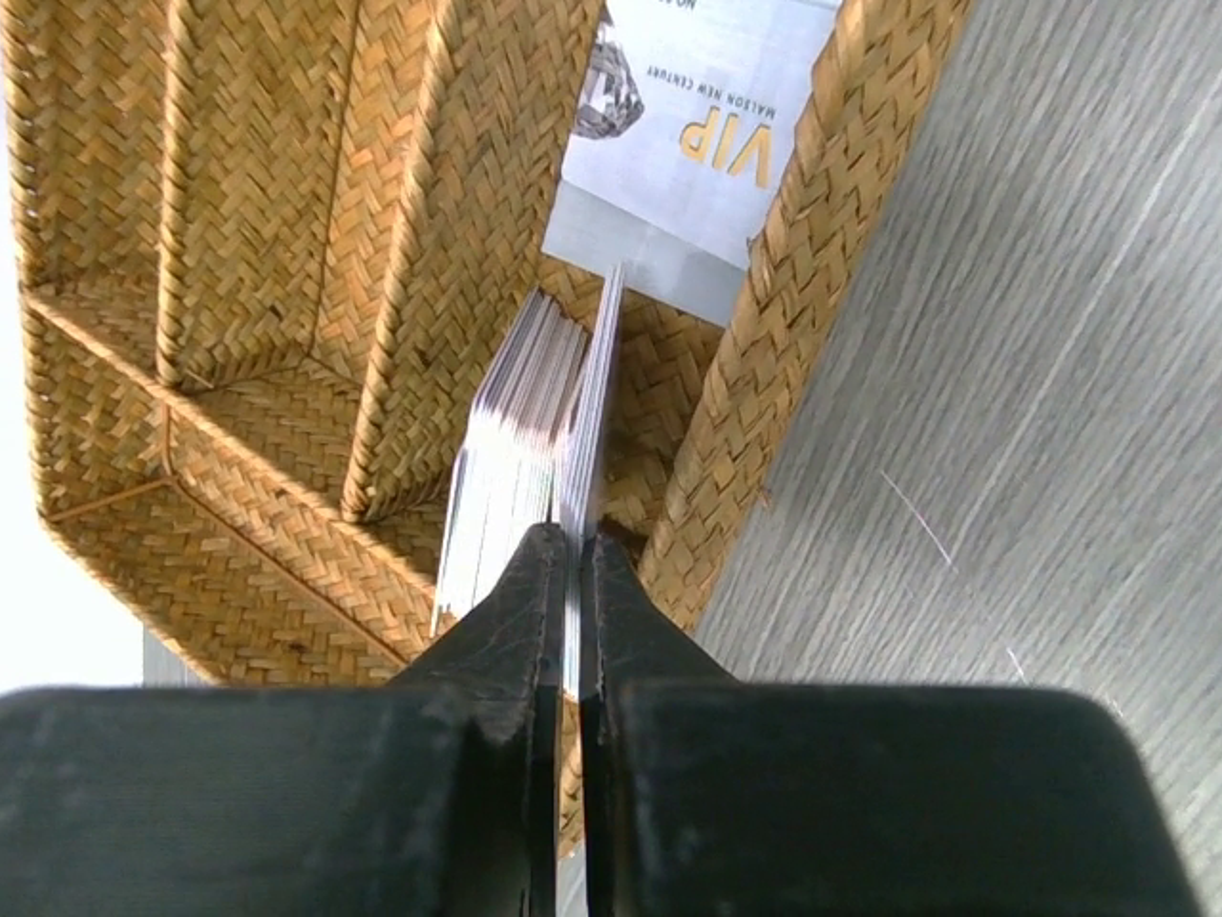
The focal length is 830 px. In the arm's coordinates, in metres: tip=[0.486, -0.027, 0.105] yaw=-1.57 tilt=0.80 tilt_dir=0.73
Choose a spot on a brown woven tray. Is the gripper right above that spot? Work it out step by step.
Brown woven tray: pixel (287, 157)
Going straight down, the gripper lands at: (655, 508)
Error right in the picture ≈ -0.149 m
Error up in the picture ≈ 0.072 m
Picture right, in the arm's axes = (cos(yaw), sin(yaw)) = (cos(-1.57), sin(-1.57)) = (0.001, -1.000)
Picture up, in the arm's axes = (-sin(yaw), cos(yaw)) = (1.000, 0.001)
Move = error right × picture right + error up × picture up = -0.149 × (0.001, -1.000) + 0.072 × (1.000, 0.001) = (0.072, 0.149) m
Goal = tip + move = (0.486, -0.027) + (0.072, 0.149) = (0.558, 0.122) m
Distance to move = √(0.072² + 0.149²) = 0.165 m
Lined up (within 0.02 m)? 0.165 ≥ 0.02, so no
